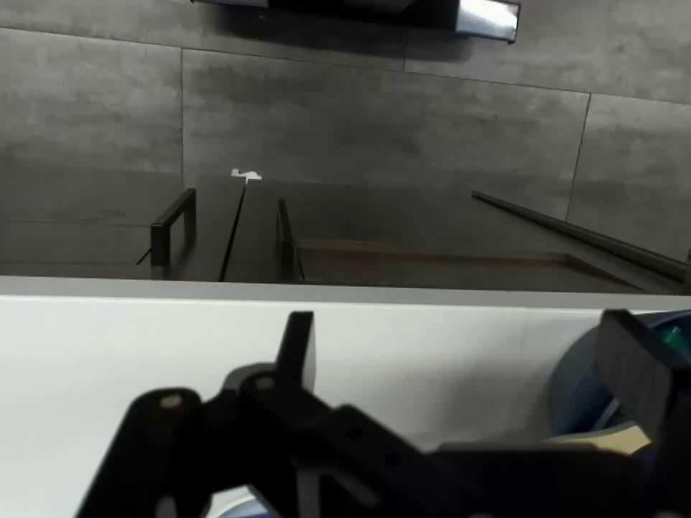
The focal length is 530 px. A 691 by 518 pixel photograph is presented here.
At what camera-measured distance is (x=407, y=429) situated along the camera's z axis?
1.278ft

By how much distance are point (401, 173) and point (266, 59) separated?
1.325ft

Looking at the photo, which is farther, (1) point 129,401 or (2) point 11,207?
(2) point 11,207

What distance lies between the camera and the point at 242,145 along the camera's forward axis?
1.222m

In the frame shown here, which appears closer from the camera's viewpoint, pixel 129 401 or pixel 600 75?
pixel 129 401

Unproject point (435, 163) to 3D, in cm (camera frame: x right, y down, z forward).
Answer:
(22.0, -23.4, 128.9)

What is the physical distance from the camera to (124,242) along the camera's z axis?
2.206ft

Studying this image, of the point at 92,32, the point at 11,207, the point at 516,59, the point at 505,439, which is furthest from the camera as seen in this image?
the point at 516,59

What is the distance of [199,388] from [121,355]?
0.054m

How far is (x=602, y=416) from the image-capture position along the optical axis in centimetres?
35.5

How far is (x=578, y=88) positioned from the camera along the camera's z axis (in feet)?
4.203

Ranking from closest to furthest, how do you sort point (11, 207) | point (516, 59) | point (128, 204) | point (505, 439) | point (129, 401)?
point (129, 401) < point (505, 439) < point (11, 207) < point (128, 204) < point (516, 59)

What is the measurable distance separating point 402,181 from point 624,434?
100.6cm

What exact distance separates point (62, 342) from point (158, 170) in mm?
948

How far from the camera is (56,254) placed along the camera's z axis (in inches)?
24.08

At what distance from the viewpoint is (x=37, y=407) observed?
0.343m

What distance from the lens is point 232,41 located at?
116.1cm

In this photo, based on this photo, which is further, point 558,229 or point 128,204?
point 558,229

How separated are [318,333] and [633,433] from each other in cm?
21.3

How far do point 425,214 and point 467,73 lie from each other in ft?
1.398

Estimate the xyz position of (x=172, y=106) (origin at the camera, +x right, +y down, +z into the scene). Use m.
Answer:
(-0.382, -0.338, 1.181)

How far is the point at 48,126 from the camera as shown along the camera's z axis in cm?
116.4

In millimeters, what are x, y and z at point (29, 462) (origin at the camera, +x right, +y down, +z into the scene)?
(-207, 133, 351)
